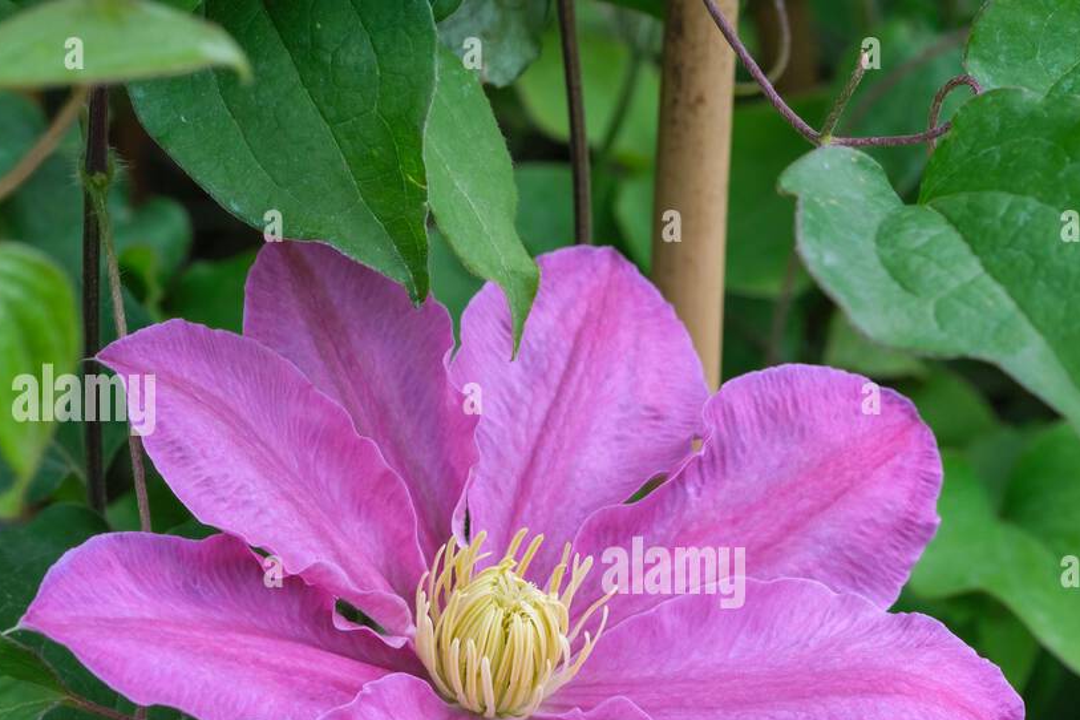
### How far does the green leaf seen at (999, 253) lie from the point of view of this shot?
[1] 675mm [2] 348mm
2

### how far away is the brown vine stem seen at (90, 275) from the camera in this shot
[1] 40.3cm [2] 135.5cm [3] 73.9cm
1

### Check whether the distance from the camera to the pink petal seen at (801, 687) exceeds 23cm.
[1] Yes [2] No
1

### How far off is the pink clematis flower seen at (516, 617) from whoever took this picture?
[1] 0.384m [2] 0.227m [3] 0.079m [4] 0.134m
1

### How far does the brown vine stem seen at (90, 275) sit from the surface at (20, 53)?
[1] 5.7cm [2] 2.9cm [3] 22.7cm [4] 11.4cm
4

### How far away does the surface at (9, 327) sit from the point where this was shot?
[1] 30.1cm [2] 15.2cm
1

